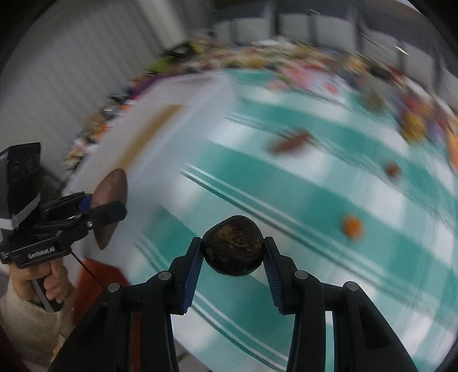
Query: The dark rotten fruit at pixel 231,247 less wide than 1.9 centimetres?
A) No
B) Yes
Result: A) No
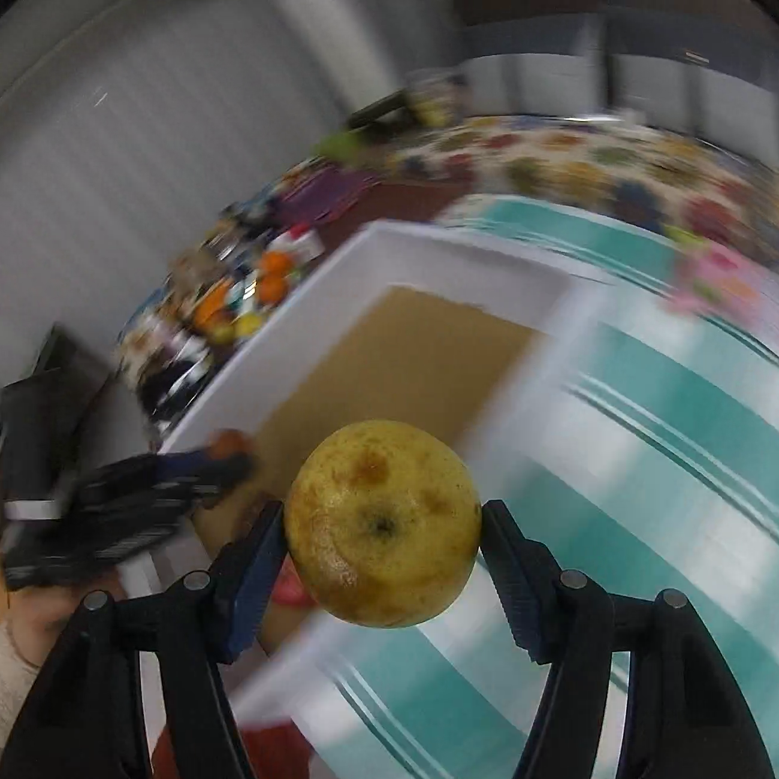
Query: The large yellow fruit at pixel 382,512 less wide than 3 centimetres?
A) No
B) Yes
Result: A) No
